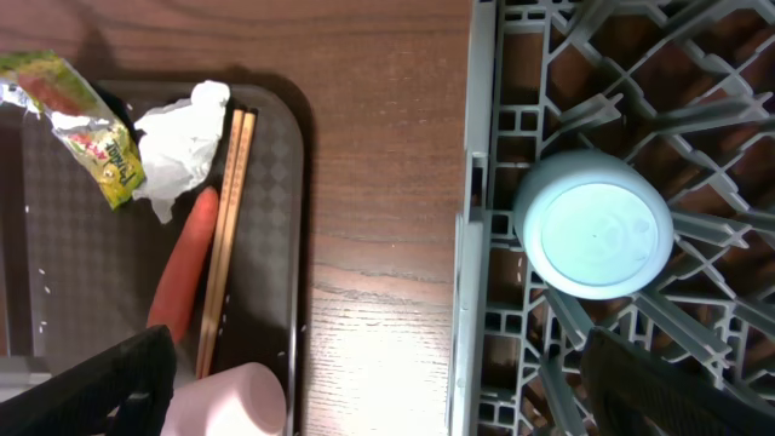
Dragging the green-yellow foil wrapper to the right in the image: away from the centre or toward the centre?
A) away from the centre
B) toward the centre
B)
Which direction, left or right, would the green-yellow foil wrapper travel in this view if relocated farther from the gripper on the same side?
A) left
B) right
A)
